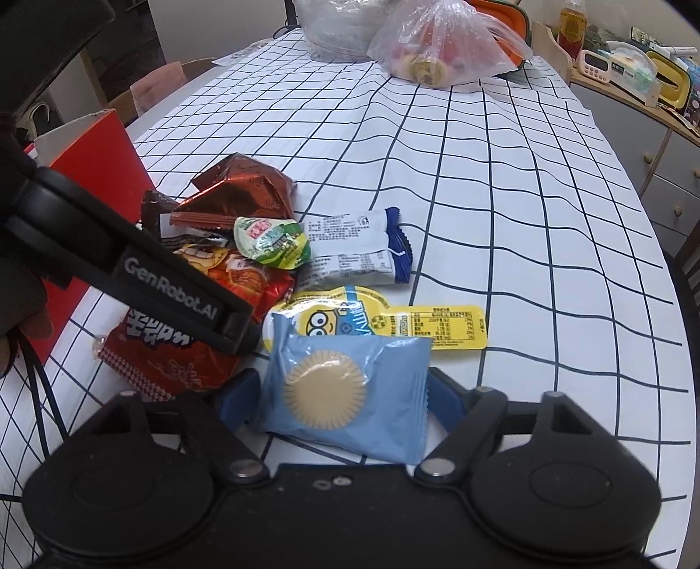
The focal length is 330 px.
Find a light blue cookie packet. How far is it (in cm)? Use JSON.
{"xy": [387, 429], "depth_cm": 13.6}
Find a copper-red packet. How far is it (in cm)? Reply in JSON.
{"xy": [239, 186], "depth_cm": 18.1}
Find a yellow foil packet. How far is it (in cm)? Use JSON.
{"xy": [344, 310], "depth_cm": 17.7}
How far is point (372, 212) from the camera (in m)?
0.213
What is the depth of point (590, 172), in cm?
25.4
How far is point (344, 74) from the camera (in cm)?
42.7
